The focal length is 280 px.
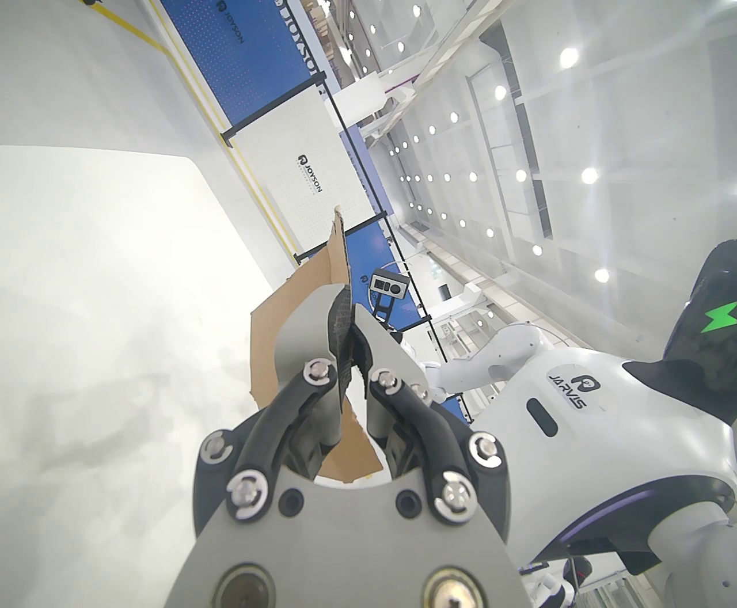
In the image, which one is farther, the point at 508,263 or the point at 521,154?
the point at 508,263

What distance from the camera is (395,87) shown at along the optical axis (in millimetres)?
5239

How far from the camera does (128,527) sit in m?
0.229

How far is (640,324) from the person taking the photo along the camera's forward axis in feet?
12.746

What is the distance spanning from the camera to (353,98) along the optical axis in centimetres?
441.1

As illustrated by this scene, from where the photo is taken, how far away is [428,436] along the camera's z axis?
0.236ft

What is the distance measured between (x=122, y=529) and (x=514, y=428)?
1.679ft

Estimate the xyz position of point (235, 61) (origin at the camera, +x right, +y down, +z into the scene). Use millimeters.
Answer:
(-1110, -2357, 2473)

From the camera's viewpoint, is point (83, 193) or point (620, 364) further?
point (620, 364)

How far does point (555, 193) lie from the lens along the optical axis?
4.381 metres

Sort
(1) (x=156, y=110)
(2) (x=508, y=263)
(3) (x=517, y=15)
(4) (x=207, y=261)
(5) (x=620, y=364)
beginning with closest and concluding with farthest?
(5) (x=620, y=364), (4) (x=207, y=261), (1) (x=156, y=110), (3) (x=517, y=15), (2) (x=508, y=263)

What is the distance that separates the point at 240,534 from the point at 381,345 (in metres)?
0.072

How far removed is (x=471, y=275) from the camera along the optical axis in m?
6.904

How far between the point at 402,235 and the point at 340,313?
757.4 centimetres

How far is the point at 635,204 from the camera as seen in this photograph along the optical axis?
327.8cm

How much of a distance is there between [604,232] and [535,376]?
16.406 feet

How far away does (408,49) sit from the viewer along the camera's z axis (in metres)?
5.214

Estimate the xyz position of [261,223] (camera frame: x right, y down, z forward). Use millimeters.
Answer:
(-930, -879, 2803)

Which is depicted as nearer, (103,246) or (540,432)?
(103,246)

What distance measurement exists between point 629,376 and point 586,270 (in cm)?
543.8

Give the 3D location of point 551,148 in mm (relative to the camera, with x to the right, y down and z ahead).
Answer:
(3101, -2499, 4082)

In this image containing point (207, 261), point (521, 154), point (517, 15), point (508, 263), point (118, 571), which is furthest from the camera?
point (508, 263)

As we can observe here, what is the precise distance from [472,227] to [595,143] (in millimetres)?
3324
